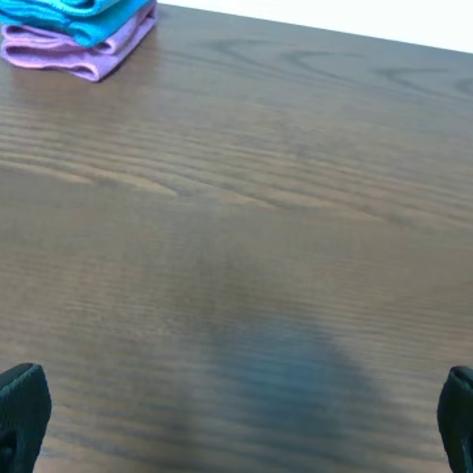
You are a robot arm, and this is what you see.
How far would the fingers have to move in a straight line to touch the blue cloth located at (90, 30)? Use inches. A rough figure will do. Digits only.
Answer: 15
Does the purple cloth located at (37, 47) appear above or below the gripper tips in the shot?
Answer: above
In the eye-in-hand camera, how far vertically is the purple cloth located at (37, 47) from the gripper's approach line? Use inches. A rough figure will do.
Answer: up: 2
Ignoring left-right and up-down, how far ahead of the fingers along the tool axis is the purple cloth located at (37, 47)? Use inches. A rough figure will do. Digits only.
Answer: 14
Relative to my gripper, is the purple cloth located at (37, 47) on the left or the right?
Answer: left
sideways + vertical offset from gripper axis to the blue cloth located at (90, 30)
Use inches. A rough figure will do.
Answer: left: 5, up: 3
